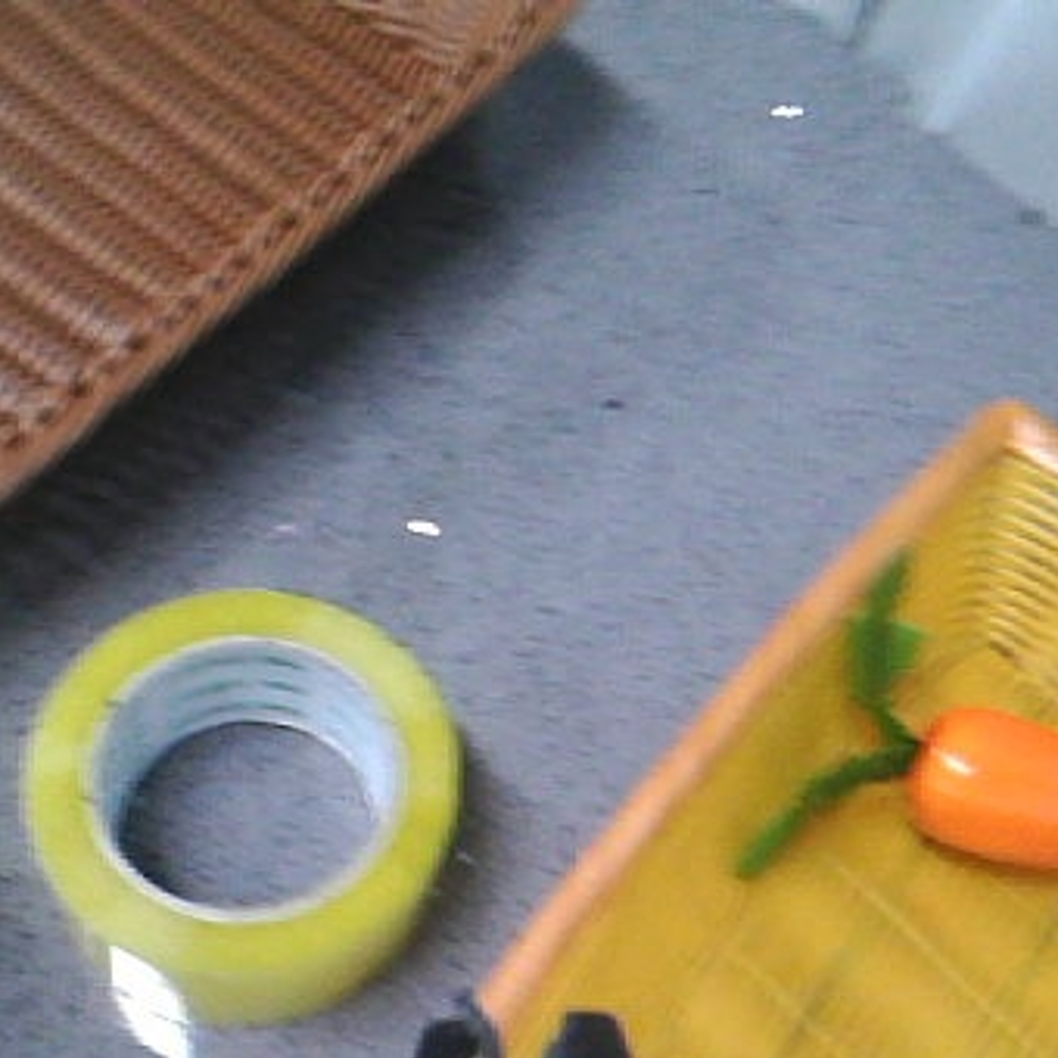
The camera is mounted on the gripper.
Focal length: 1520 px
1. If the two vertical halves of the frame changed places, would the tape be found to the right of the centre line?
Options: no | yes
yes
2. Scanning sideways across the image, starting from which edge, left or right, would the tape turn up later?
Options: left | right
right
